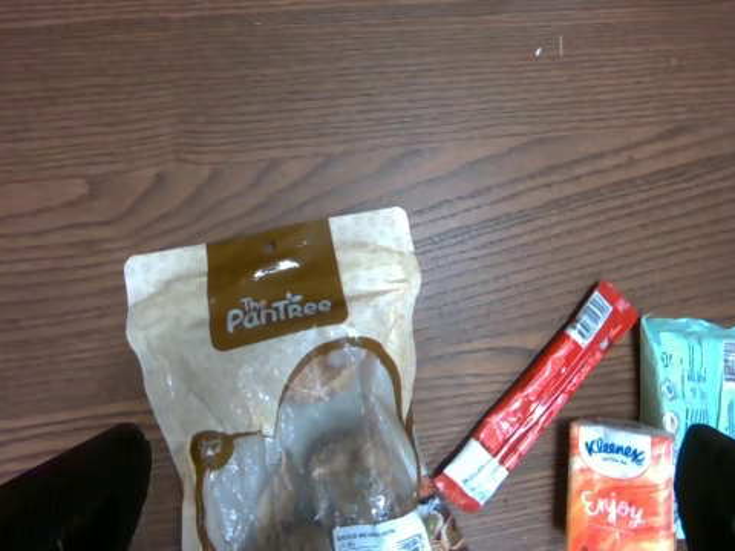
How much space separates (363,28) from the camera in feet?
1.00

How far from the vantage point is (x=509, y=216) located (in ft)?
0.98

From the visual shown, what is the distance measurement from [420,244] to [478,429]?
11.3 cm

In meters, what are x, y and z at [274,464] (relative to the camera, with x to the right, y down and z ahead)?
(-0.048, 0.098, 0.263)

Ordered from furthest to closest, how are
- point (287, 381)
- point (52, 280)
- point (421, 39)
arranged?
point (421, 39) > point (52, 280) > point (287, 381)

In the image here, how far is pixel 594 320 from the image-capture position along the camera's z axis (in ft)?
0.94

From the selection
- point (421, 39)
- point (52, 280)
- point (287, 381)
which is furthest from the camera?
point (421, 39)

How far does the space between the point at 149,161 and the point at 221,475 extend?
17.5 centimetres

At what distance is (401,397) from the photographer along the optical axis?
0.28m

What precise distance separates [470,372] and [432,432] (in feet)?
0.14

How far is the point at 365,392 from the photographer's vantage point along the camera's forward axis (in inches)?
10.51

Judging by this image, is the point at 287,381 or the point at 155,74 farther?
the point at 155,74

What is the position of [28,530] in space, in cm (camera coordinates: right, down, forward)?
(-4.3, 3.3, 6.7)

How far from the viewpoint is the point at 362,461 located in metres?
0.26

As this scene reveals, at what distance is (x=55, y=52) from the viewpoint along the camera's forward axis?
0.950 feet

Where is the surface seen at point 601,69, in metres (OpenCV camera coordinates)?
(0.153, -0.135, 0.313)

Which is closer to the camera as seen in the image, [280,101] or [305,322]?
[305,322]

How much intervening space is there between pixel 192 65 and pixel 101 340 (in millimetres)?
163

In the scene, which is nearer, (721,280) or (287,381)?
(287,381)

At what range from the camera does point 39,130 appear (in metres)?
0.28

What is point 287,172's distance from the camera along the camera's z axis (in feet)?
0.96

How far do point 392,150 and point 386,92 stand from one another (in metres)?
0.04

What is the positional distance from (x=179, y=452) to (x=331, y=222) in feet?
0.48
